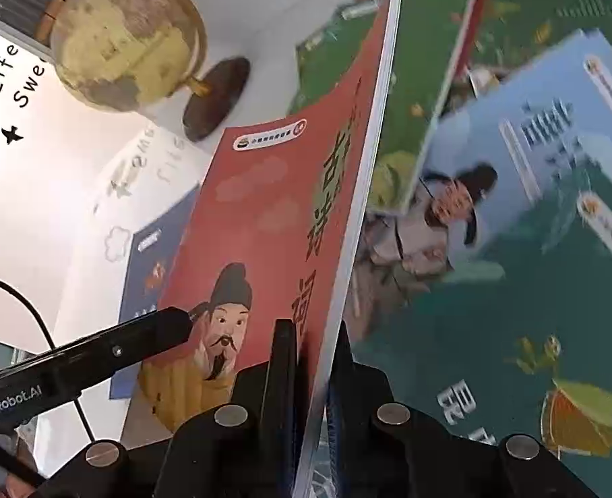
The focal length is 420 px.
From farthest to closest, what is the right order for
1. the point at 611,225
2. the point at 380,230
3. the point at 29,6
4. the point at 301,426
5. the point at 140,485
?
the point at 29,6 → the point at 380,230 → the point at 611,225 → the point at 301,426 → the point at 140,485

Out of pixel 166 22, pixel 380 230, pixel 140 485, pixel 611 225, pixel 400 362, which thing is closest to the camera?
pixel 140 485

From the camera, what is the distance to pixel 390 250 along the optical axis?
9.66 inches

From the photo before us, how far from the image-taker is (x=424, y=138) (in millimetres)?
242

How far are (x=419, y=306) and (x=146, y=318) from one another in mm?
140

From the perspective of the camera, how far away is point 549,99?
194 mm

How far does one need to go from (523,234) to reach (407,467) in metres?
0.16

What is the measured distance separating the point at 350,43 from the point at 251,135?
0.593ft

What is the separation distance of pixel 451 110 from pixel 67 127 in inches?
74.06

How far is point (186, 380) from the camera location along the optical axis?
0.612ft

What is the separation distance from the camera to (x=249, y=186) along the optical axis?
0.21m

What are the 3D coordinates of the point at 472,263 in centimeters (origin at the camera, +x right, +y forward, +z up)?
(8.6, 20.3, -0.8)

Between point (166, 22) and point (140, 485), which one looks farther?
point (166, 22)

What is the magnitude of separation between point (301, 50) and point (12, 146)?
162.9 cm

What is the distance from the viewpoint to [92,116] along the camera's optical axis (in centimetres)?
172.0

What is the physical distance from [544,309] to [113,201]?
768 mm

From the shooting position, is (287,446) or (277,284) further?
(277,284)

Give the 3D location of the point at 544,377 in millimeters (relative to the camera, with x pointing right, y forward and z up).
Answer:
(106, 157, -58)

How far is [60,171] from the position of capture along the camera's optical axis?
5.199 ft

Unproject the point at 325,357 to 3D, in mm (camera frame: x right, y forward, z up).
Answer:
(5, 94, -25)

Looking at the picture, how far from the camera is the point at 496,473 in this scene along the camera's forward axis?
0.06m

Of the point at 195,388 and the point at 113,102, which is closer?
the point at 195,388

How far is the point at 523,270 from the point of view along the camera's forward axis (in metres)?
0.18
